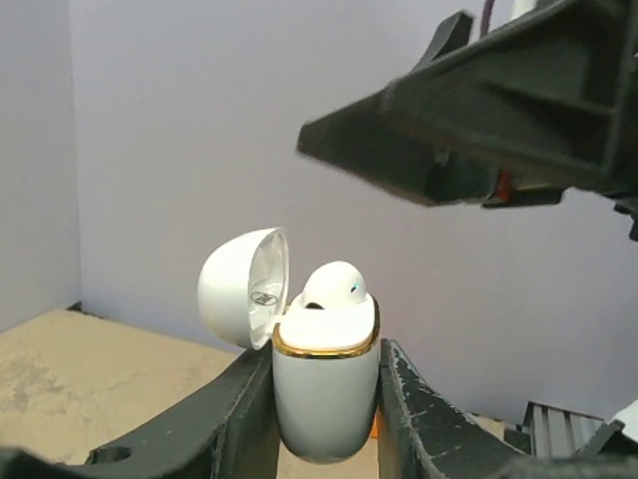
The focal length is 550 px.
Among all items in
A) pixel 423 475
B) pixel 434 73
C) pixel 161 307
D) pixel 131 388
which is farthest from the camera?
pixel 161 307

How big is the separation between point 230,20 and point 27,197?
380 millimetres

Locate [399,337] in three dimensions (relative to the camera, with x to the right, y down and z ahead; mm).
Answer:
(114, 138, 765)

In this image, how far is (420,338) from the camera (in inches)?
29.74

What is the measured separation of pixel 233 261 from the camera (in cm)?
11.2

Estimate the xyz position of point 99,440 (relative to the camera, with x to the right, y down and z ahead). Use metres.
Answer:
(-0.235, 0.216, 0.594)

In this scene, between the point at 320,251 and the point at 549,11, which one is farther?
the point at 320,251

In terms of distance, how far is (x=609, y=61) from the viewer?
0.600 ft

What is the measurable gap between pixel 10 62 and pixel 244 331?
780mm

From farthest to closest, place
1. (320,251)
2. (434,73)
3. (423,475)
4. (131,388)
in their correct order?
(320,251)
(131,388)
(434,73)
(423,475)

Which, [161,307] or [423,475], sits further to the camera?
[161,307]

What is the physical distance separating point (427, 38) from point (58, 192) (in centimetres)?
58.5

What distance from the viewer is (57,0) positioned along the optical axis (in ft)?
2.60

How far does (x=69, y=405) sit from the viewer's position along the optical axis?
65.2 centimetres

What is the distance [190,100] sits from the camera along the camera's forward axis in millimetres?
788

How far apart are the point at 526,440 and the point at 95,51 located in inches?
31.61

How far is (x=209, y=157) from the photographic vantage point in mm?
799

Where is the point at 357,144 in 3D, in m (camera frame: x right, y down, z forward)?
(0.017, -0.042, 0.248)

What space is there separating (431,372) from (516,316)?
0.14 meters

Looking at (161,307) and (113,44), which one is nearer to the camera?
(113,44)

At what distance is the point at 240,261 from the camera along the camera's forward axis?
0.368 feet

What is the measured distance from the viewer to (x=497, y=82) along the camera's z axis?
0.18m

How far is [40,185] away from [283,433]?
2.681ft
